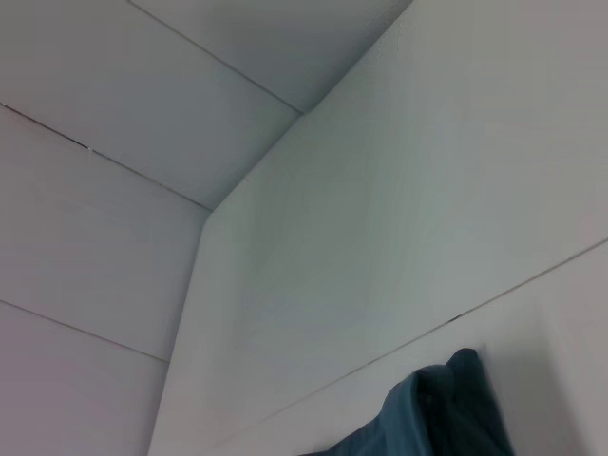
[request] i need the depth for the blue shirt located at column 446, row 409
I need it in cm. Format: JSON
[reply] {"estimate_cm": 41.8}
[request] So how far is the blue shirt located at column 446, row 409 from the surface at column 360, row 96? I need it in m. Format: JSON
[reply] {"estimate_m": 0.577}
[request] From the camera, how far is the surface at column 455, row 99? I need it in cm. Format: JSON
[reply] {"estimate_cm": 65.8}
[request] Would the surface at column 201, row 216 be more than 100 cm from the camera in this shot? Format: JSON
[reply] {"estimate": true}
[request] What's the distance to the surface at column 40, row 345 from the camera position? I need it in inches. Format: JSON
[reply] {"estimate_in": 38.3}
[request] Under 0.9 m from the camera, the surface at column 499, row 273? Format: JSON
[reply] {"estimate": true}
